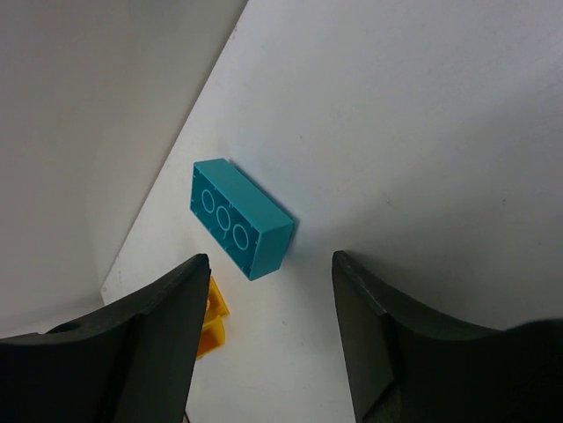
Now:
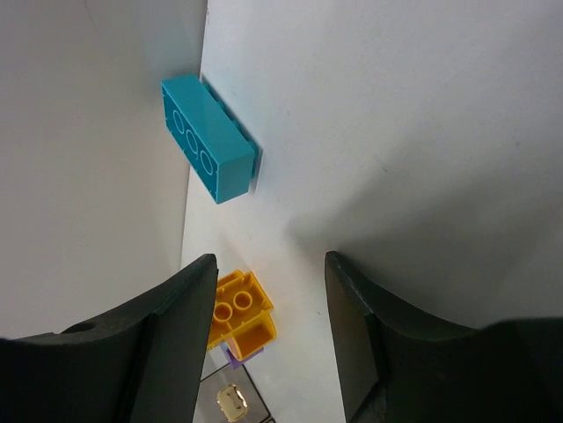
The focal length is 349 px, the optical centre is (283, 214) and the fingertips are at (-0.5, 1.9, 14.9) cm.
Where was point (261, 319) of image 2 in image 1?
[212, 325]
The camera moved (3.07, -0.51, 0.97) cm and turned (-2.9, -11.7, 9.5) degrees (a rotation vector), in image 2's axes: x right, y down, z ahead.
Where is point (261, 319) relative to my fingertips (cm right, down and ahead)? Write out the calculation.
Match in image 1: (212, 325)
Lens distortion: small
Corrected for the turn = (212, 325) rotated by (2.9, 11.7, -9.5) degrees = (302, 308)
Shift in x = 302 - 261 = 41 px
Pixels from centre = 302 - 283 = 19 px
Depth = (focal length * move right - pixels from centre * move ahead) / shift = (349 * 3.07 - 19 * 0.97) / 41 = (1071.43 - 18.43) / 41 = 1053 / 41 = 25.7 cm
Right of the camera = (x - centre x) * depth / focal length = (261 - 283) * 25.7 / 349 = -1.6 cm
Down from the camera = (y - centre y) * depth / focal length = (319 - 214) * 25.7 / 349 = 7.7 cm
Offset = (right, down, depth) - fingertips = (-1.6, 7.7, 25.7) - (-0.5, 1.9, 14.9) = (-1.1, 5.8, 10.8) cm
If I closed now, would that point be between the fingertips? no
